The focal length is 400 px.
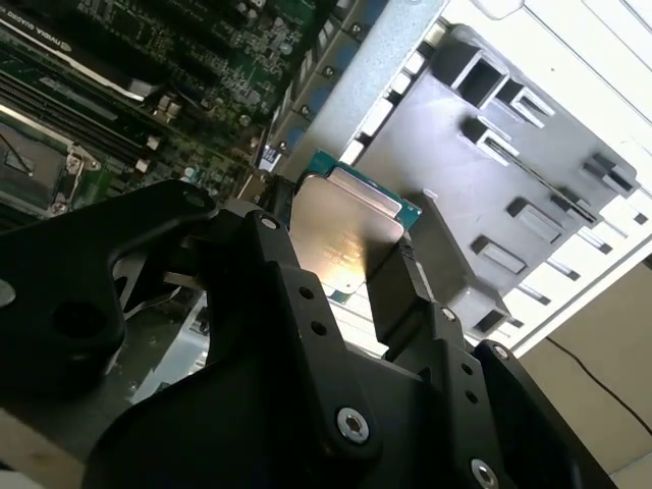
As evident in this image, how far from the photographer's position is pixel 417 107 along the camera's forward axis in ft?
1.035

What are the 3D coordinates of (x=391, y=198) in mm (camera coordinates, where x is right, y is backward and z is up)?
(23, -141, 16)

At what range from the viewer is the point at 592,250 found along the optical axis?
403mm

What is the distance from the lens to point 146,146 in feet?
0.954

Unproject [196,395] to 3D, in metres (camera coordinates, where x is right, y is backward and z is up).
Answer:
(-0.021, -0.064, -0.024)

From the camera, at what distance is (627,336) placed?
1.640 metres

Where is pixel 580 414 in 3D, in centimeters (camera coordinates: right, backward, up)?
(125.9, -196.9, -84.2)

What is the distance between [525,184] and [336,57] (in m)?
0.249

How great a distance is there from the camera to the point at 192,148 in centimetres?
30.7

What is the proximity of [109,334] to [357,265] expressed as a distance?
0.332ft

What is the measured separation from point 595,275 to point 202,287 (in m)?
0.447

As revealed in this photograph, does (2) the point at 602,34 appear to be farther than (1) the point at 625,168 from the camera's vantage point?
No

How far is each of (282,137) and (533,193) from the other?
262 mm

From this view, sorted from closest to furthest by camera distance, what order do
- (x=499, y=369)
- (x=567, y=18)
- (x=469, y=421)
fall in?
(x=469, y=421), (x=499, y=369), (x=567, y=18)

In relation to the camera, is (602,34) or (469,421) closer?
(469,421)

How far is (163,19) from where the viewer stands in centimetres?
26.1

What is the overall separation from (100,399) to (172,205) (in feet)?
0.165

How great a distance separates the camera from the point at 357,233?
14.4 cm

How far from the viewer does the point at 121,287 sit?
84 mm

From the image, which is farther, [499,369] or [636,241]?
[636,241]

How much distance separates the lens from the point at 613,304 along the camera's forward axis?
1.541 metres

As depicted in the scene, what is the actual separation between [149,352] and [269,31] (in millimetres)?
249

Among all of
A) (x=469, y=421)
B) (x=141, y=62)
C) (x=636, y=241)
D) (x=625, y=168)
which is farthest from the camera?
(x=636, y=241)
